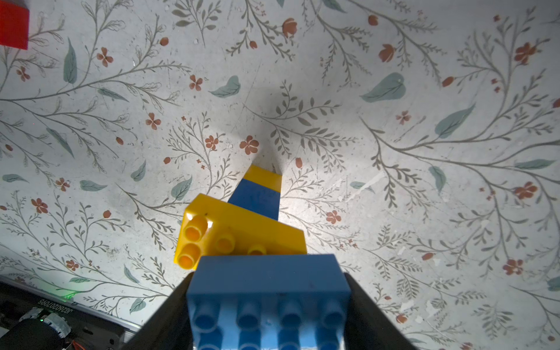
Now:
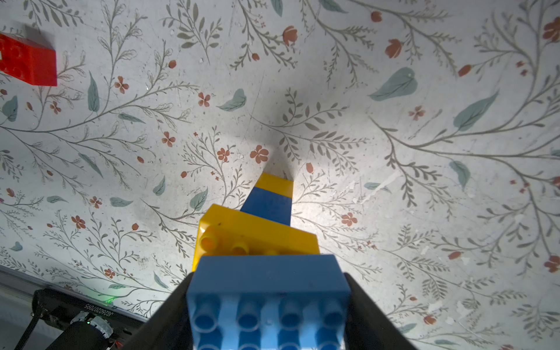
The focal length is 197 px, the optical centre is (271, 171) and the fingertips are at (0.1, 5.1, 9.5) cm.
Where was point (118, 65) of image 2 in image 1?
[103, 35]
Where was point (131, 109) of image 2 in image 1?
[113, 85]
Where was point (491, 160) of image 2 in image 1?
[465, 168]
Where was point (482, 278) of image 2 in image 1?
[450, 279]
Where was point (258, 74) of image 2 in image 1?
[254, 63]
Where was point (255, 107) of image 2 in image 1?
[248, 96]
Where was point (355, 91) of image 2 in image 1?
[348, 90]
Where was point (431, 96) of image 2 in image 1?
[417, 103]
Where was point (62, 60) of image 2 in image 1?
[36, 22]
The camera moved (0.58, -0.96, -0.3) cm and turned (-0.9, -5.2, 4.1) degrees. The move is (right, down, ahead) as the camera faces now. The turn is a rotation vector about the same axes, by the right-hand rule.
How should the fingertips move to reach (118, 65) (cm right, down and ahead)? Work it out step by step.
Same point in image 1: (103, 35)
Lens distortion: small, but non-square pixels can throw off triangulation
Estimated depth ≈ 18.2 cm
Right of the camera ≈ -14.2 cm
Down from the camera ≈ -9.2 cm
Offset = (right, down, depth) - fingertips = (-14.2, -9.2, 18.2) - (0.1, 5.1, 9.5) = (-14.3, -14.3, 8.7) cm
Between the fingers? no
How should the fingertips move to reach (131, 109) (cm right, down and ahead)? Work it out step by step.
Same point in image 1: (113, 85)
Lens distortion: small, but non-square pixels can throw off triangulation
Estimated depth ≈ 19.3 cm
Right of the camera ≈ -13.8 cm
Down from the camera ≈ -5.6 cm
Offset = (right, down, depth) - fingertips = (-13.8, -5.6, 19.3) - (0.1, 5.1, 9.5) = (-13.9, -10.7, 9.8) cm
Between the fingers? no
